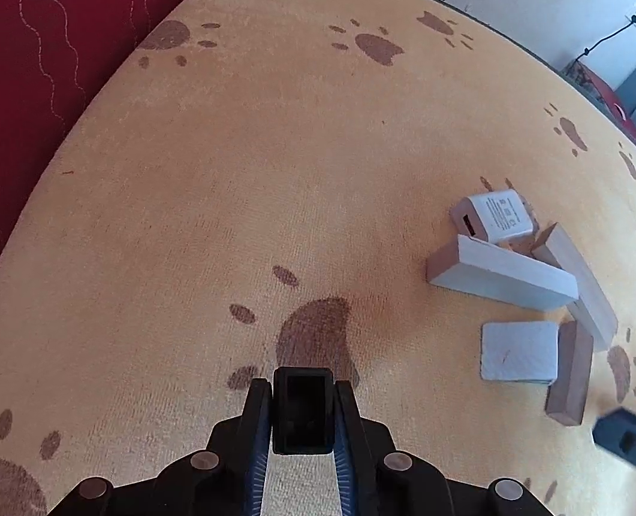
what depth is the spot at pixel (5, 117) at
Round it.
5 inches
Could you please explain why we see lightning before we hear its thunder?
Light travels through air much faster than sound does, so the flash reaches us first.
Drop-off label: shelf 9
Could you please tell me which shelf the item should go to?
Shelf 9
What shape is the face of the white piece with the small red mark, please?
A rectangle with rounded corners
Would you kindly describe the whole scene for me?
A dark gripper reaches in over a tan-orange fabric surface printed with brown paw marks. Several pale blocks and a small white item with printed text are clustered on the right. Dark red fabric fills the top left corner.
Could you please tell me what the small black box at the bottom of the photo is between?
The small black box is between the two dark fingers of the gripper.
